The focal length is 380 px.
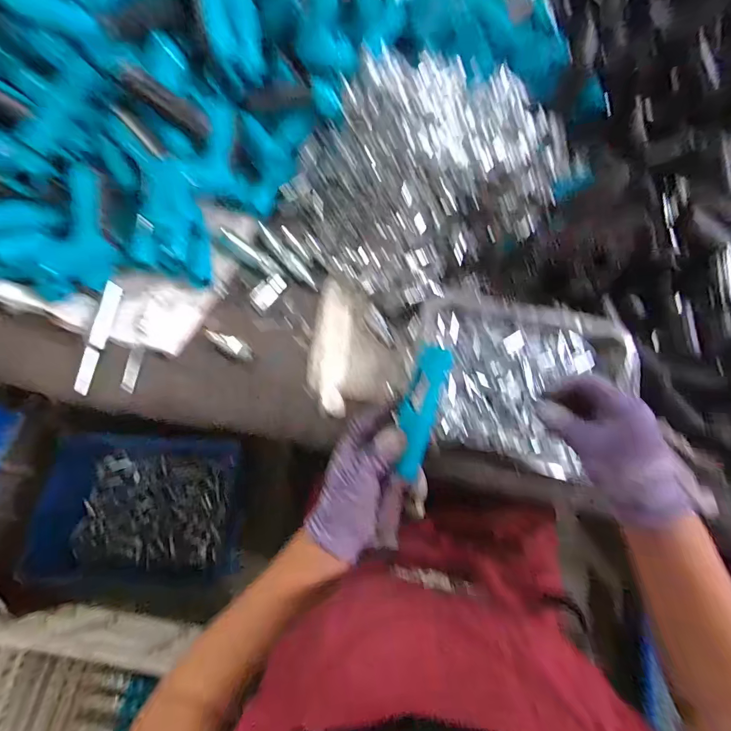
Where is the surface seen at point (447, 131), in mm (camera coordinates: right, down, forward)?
(112, -319, 524)

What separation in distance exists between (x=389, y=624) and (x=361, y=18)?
0.714 meters

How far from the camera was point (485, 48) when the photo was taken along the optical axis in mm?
556

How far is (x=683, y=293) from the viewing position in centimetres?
49.0

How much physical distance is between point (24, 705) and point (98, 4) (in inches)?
45.57

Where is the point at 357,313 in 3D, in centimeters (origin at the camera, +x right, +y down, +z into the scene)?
(-1.1, -6.7, 49.9)

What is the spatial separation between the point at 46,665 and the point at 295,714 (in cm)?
92.2

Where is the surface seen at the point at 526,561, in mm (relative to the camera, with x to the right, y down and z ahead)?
(217, 264, 518)

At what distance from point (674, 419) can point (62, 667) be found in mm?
1187

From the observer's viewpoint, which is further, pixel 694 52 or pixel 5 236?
pixel 694 52

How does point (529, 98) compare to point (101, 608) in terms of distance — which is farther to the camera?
point (101, 608)

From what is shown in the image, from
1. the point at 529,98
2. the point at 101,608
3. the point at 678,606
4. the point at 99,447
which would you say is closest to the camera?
the point at 678,606

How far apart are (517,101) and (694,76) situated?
0.210m

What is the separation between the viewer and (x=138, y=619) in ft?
2.546

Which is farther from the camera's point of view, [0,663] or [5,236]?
[0,663]

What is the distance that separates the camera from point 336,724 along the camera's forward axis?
0.691ft

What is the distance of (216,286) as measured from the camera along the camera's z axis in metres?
0.505

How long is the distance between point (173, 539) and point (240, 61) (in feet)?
3.039

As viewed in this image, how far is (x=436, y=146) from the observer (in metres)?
0.519

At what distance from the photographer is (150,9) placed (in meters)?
0.467

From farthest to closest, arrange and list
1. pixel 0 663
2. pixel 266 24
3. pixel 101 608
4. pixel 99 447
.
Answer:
pixel 99 447
pixel 101 608
pixel 0 663
pixel 266 24

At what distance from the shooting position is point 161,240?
1.526 ft

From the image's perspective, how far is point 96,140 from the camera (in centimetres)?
46.5
